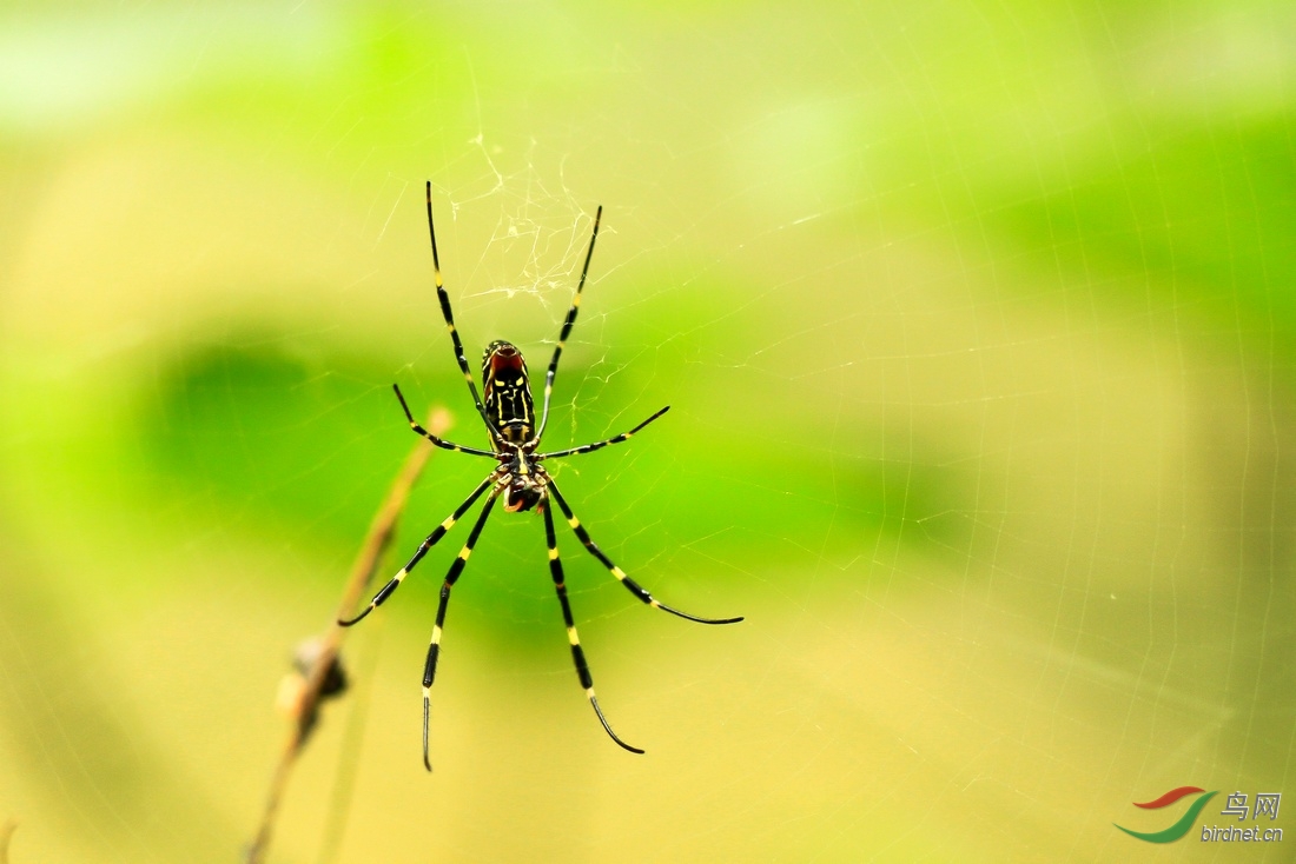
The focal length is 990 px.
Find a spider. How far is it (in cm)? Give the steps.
Position in the image: (515, 480)
Endpoints: (427, 185), (613, 739)
Apparent size = √((613 − 427)² + (739 − 185)²) = 584 px
Actual size ≈ 7.4 cm
Depth = focal length × actual size ÷ apparent size = 990 × 7.4 ÷ 584 = 12.5 cm
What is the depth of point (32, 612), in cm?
8.9
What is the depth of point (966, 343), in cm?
12.0
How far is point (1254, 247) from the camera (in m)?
0.078
